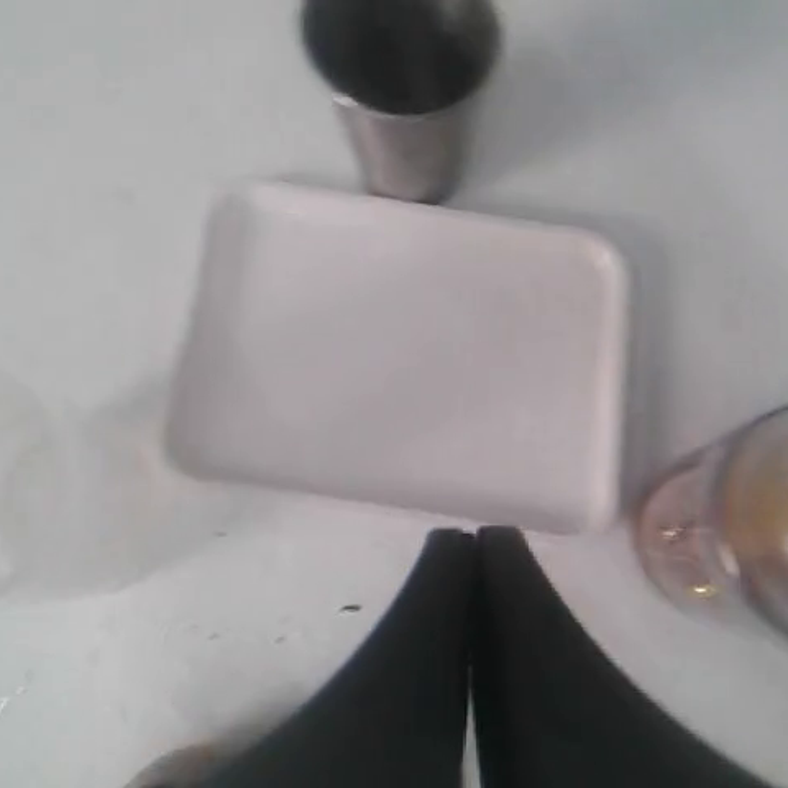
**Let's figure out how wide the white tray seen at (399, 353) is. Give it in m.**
roughly 0.17m

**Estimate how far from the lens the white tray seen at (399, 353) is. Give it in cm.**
Depth: 45cm.

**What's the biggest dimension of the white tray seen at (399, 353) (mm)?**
Maybe 239mm.

